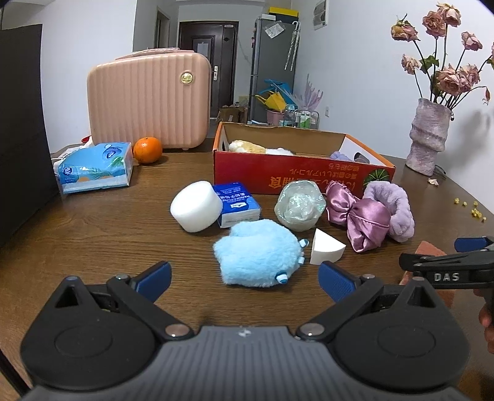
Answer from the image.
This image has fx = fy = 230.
teleop here, will the white plush near (196, 206) fit between the pads at 100 millimetres open?
A: Yes
B: No
=> A
How wide is the light blue plush near (258, 251), so I know how far to open the claw?
A: 155 millimetres
B: 89 millimetres
=> B
If you measured straight from the light blue plush near (258, 251) to the pink case near (155, 92) with a ruler, what would you get?
A: 232 millimetres
B: 427 millimetres
C: 788 millimetres
D: 126 millimetres
=> B
Please report the distance between the lens and the pink case near (155, 92).
A: 1390 millimetres
B: 438 millimetres
C: 246 millimetres
D: 780 millimetres
=> B
